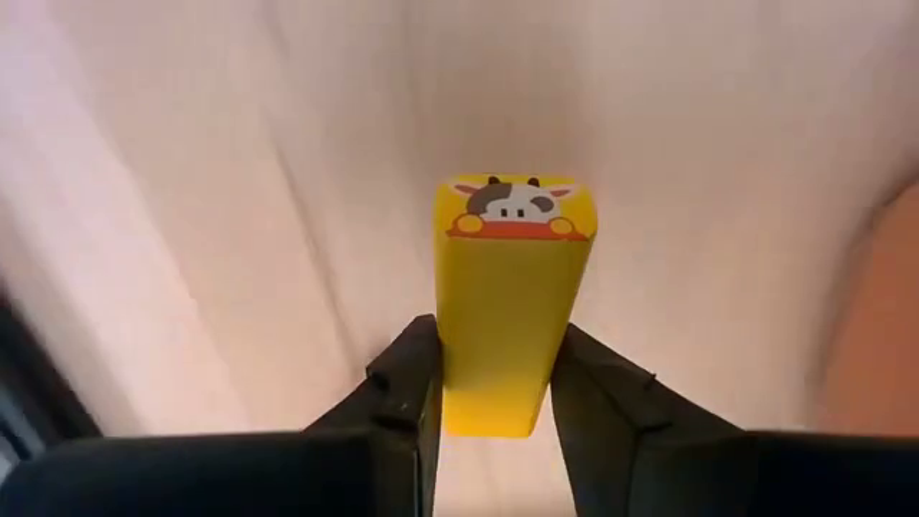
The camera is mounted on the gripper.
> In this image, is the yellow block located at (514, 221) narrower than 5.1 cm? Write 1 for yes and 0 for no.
1
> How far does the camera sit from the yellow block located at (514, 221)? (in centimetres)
7.1
